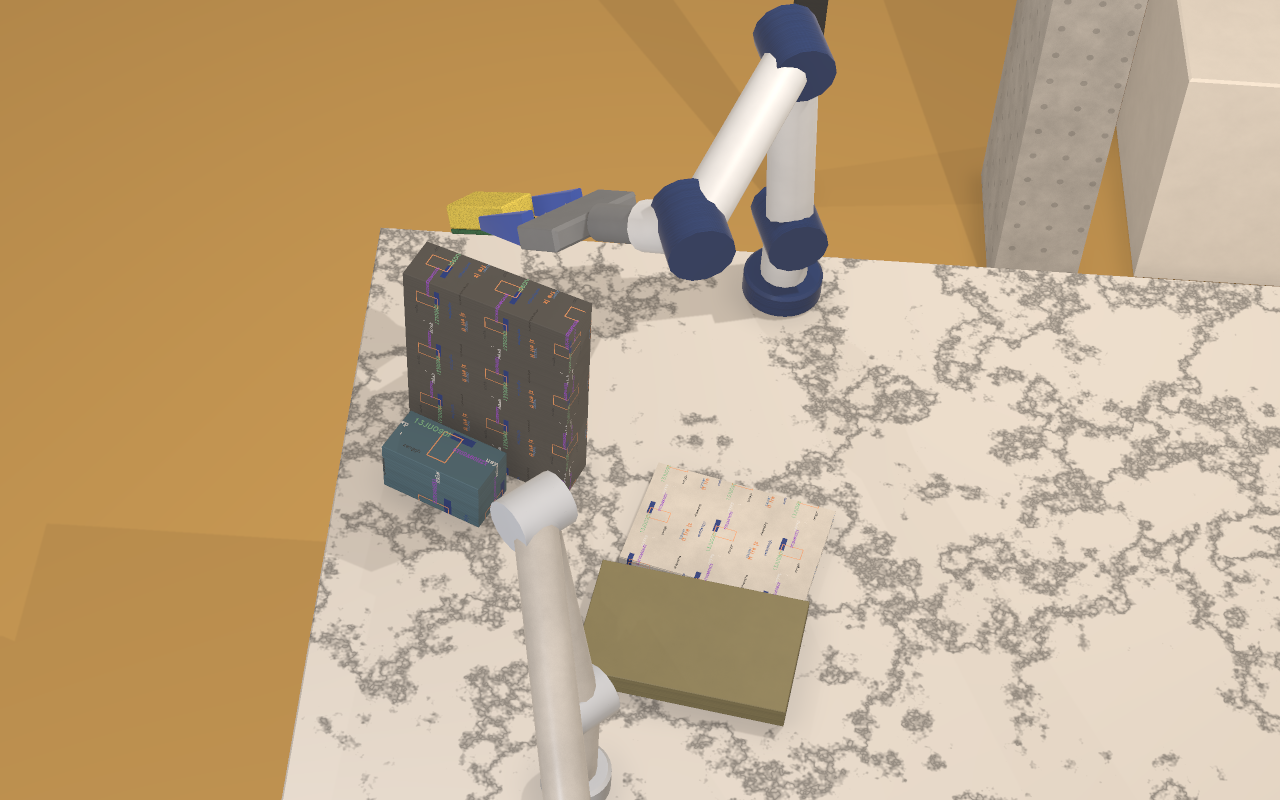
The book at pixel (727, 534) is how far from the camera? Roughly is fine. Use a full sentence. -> The distance between the lens and the book at pixel (727, 534) is 2.8 m.
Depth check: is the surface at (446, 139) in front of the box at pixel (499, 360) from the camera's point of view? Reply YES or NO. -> NO
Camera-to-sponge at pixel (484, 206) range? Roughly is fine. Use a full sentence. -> The camera sees the sponge at pixel (484, 206) at a depth of 2.8 m.
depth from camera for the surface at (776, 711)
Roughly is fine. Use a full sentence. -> The z-distance from the camera to the surface at (776, 711) is 2.6 m.
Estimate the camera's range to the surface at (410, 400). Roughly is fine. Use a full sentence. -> In this image, the depth of the surface at (410, 400) is roughly 2.8 m.
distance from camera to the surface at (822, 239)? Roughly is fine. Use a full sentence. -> Along the camera's viewing axis, the surface at (822, 239) is 2.9 m out.
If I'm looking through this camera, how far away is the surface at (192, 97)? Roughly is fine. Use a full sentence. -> Along the camera's viewing axis, the surface at (192, 97) is 4.2 m out.
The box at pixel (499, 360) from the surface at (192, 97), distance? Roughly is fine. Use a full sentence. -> The distance separating the box at pixel (499, 360) and the surface at (192, 97) is roughly 1.7 m.
